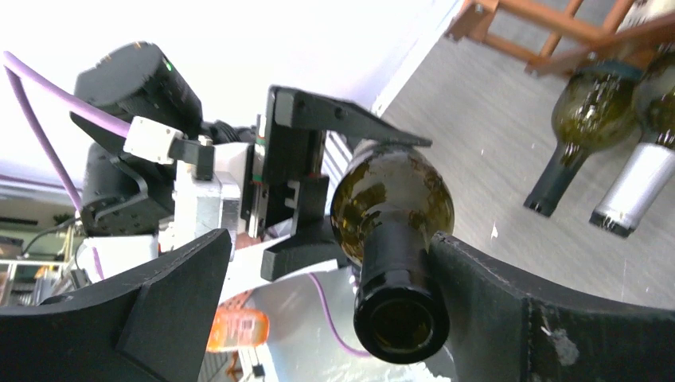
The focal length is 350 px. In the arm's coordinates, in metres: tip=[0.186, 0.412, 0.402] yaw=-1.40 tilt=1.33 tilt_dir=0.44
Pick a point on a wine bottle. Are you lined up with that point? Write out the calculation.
Wine bottle: at (392, 208)
Where the gripper would land if it went straight down: (567, 285)
Error right in the picture ≈ 0.011 m (as if seen from straight overhead; perspective puts the point's pixel left of the landing spot)
Error up in the picture ≈ 0.017 m
Picture right, in the arm's axes = (cos(yaw), sin(yaw)) = (cos(-1.40), sin(-1.40)) = (0.170, -0.985)
Picture up, in the arm's axes = (-sin(yaw), cos(yaw)) = (0.985, 0.170)
Move = error right × picture right + error up × picture up = 0.011 × (0.170, -0.985) + 0.017 × (0.985, 0.170) = (0.019, -0.008) m
Target = tip + move = (0.186, 0.412) + (0.019, -0.008) = (0.205, 0.404) m
Distance to move = √(0.019² + (-0.008)²) = 0.021 m
Lined up (within 0.02 m)? 0.021 ≥ 0.02, so no
